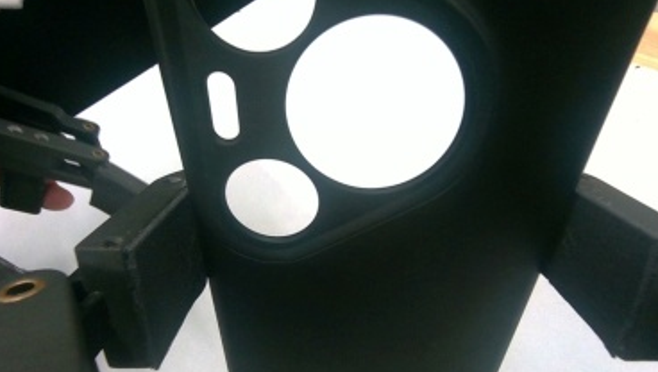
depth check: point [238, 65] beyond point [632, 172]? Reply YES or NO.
NO.
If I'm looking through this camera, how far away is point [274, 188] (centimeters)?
30 centimetres.
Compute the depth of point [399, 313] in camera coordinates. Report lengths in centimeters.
9 centimetres.
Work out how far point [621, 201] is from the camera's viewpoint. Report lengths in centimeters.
8 centimetres.
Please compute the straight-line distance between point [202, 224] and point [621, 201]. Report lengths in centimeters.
9 centimetres.
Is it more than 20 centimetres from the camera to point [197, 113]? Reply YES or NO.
NO.
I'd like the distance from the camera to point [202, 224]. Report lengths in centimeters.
9 centimetres.
